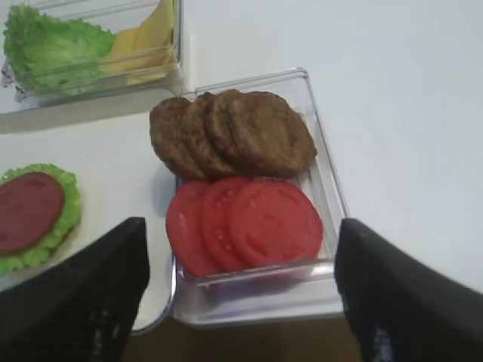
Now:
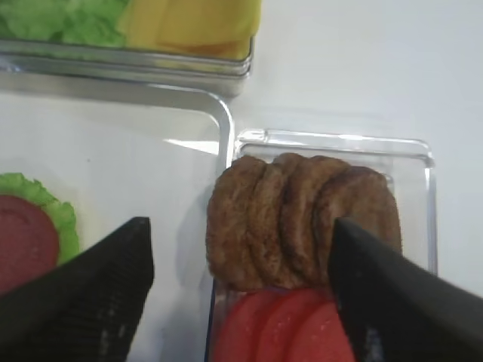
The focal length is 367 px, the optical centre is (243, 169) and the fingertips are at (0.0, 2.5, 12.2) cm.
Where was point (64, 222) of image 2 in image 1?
[68, 183]
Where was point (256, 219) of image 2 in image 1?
[186, 123]
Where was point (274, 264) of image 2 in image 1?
[203, 148]
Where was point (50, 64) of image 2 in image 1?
[57, 94]
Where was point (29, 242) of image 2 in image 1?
[43, 197]
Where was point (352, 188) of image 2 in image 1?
[251, 96]
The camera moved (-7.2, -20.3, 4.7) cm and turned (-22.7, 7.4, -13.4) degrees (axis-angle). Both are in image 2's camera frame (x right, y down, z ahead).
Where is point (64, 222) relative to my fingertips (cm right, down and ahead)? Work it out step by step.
In image 1: (68, 183)
Lens distortion: small
Corrected for the turn = (68, 183) rotated by (22.7, -7.4, 13.4) degrees = (6, -29)
Shift in y = -29 - 222 = -251 px
Pixels from centre = -29 - 169 = -198 px
Depth = (focal length × move down - pixels from centre × move ahead) / shift = (367 × (-20.3) - (-198) × 4.7) / (-251) = (-7450.1 - (-930.6)) / (-251) = -6519.5 / (-251) = 26.0 cm
Right of the camera ≈ -12.5 cm
Down from the camera ≈ 3.7 cm
Offset = (right, down, depth) - fingertips = (-12.5, 3.7, 26.0) - (0.0, 2.5, 12.2) = (-12.5, 1.2, 13.8) cm
Between the fingers? no
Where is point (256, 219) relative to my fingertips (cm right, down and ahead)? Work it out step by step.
In image 1: (186, 123)
Lens distortion: small
Corrected for the turn = (186, 123) rotated by (22.7, -7.4, 13.4) degrees = (157, -66)
Shift in y = -66 - 219 = -285 px
Pixels from centre = -66 - 169 = -235 px
Depth = (focal length × move down - pixels from centre × move ahead) / shift = (367 × (-20.3) - (-235) × 4.7) / (-285) = (-7450.1 - (-1104.5)) / (-285) = -6345.6 / (-285) = 22.3 cm
Right of the camera = (x - centre x) × depth / focal length = (256 - 243) × 22.3 / 367 = 0.8 cm
Down from the camera = (y - centre y) × depth / focal length = (219 - 169) × 22.3 / 367 = 3.0 cm
Offset = (right, down, depth) - fingertips = (0.8, 3.0, 22.3) - (0.0, 2.5, 12.2) = (0.8, 0.5, 10.1) cm
Between the fingers? no
